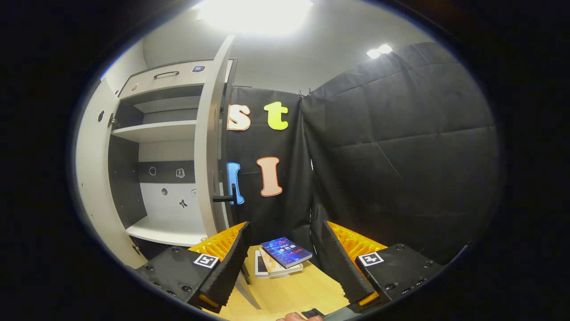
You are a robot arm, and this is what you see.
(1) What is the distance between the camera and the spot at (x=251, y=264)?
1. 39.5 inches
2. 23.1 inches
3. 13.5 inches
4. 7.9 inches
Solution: 2
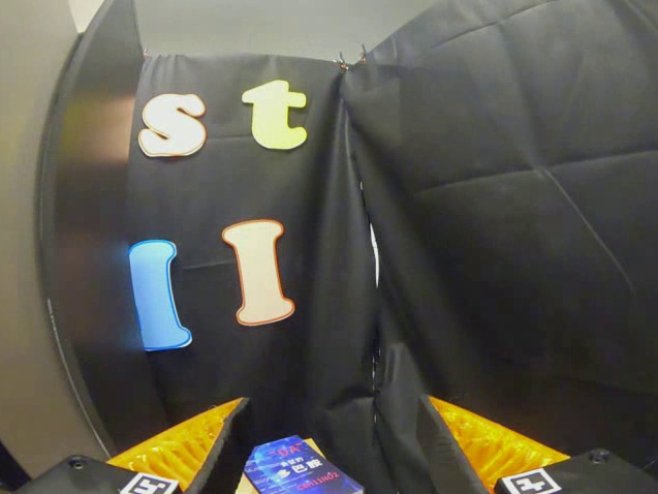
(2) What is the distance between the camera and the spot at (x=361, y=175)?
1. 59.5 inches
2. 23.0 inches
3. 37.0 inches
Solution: 3
